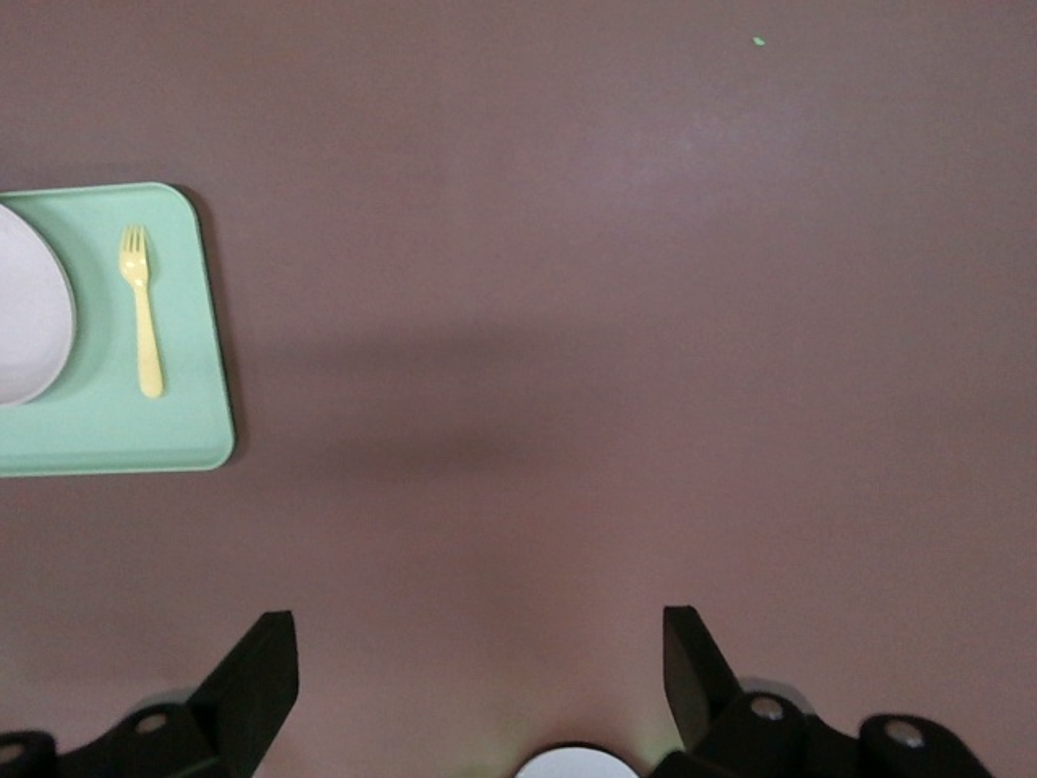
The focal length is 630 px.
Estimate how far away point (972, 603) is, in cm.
57.6
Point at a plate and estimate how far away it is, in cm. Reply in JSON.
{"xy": [31, 324], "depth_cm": 58.3}
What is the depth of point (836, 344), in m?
0.527
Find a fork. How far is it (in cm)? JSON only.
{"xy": [141, 308], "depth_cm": 56.6}
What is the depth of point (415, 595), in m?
0.621
